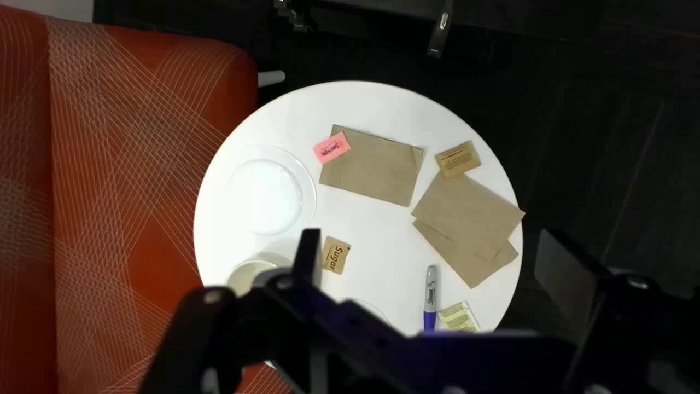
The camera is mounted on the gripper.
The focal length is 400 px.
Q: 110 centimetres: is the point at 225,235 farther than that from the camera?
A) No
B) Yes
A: A)
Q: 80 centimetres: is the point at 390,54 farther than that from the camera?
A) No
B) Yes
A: B)
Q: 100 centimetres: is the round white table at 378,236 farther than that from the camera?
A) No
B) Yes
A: A)
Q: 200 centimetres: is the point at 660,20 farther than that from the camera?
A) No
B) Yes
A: A)
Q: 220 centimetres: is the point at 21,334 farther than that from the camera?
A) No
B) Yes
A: A)
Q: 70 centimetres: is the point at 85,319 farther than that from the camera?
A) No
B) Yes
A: B)
